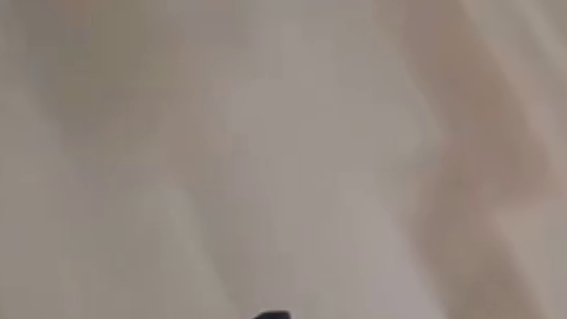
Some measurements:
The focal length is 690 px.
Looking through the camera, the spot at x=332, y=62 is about 389 millimetres away.
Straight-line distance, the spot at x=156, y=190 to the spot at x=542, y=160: 206 millimetres.
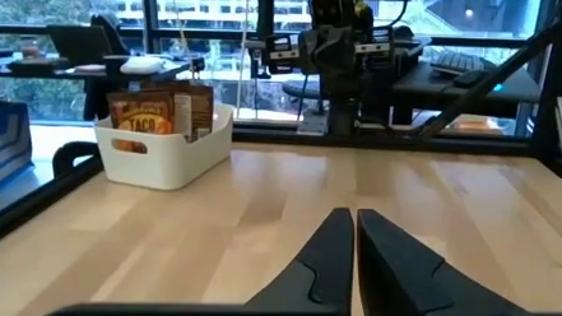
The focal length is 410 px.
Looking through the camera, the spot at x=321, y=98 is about 816 millimetres away.
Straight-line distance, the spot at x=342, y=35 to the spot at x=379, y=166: 227 millimetres.
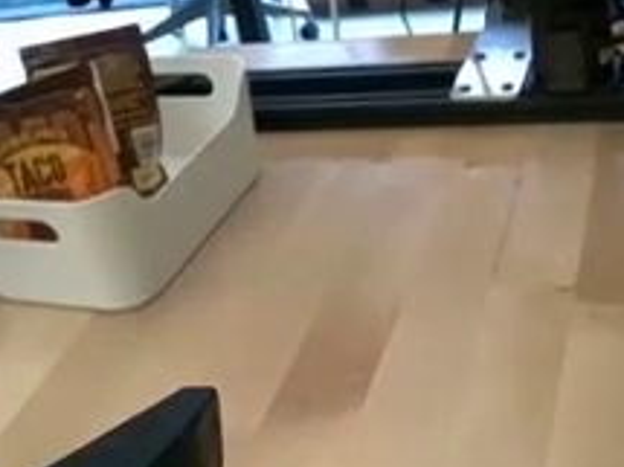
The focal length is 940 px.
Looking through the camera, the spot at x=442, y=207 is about 594 millimetres away.
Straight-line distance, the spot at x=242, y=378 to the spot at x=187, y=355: 42 millimetres.
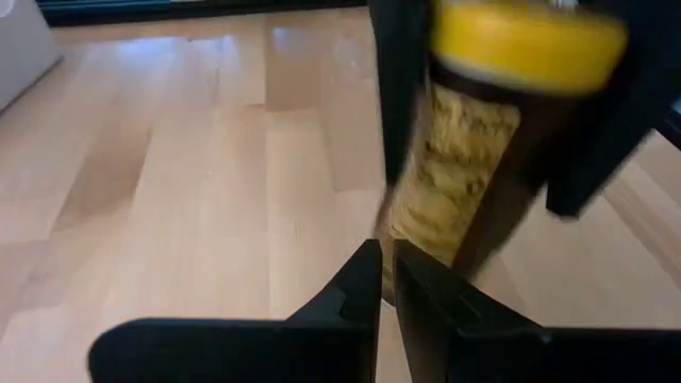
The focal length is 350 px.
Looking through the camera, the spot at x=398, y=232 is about 109 millimetres away.
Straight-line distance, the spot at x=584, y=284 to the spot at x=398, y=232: 158 millimetres.
